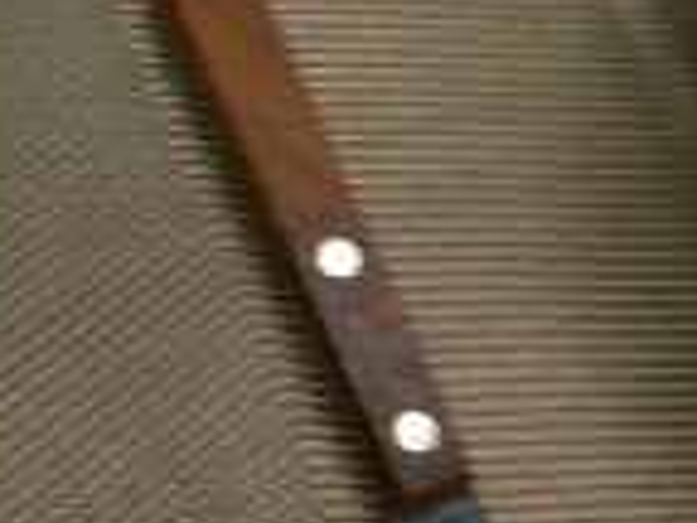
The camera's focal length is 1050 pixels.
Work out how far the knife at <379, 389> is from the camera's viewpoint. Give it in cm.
about 15.2 cm
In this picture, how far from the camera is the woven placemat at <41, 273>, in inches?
about 6.2 in
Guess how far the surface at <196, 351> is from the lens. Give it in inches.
about 6.2 in
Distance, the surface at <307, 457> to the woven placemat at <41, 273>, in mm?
about 49 mm
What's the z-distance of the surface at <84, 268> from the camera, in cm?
about 15.9 cm
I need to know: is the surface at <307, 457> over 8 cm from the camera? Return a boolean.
true
